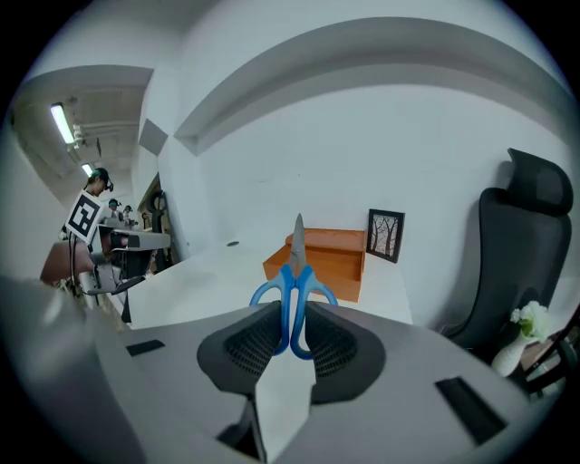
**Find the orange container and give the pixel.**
(320,256)

